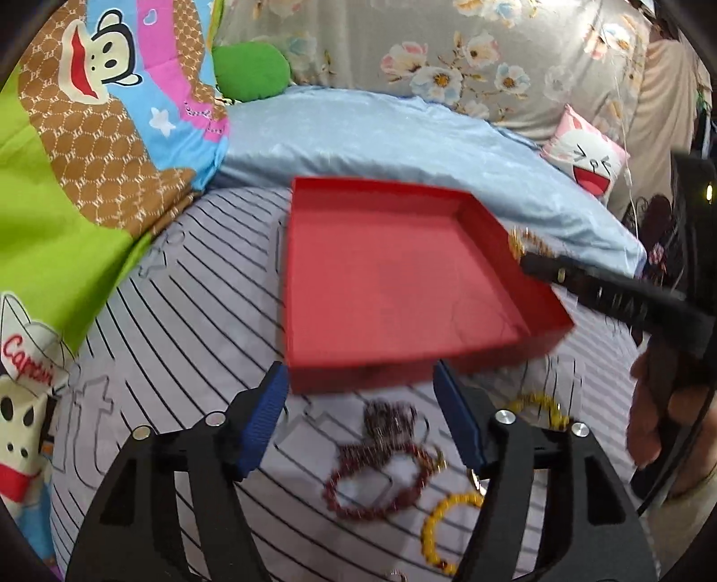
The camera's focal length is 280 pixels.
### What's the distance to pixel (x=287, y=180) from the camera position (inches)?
16.2 in

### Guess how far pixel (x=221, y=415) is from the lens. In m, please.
0.071 m

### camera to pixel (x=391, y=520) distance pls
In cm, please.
12.5 cm

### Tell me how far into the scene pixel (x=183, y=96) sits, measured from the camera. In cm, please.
35.6 cm

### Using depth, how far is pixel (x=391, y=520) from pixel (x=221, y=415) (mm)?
132 mm

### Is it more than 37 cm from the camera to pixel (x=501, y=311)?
no

